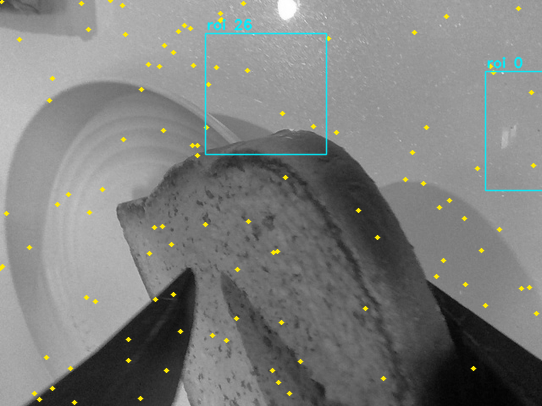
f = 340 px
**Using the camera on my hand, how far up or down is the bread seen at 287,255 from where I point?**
2.2 cm up

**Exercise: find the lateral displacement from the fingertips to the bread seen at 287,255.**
0.4 cm to the left

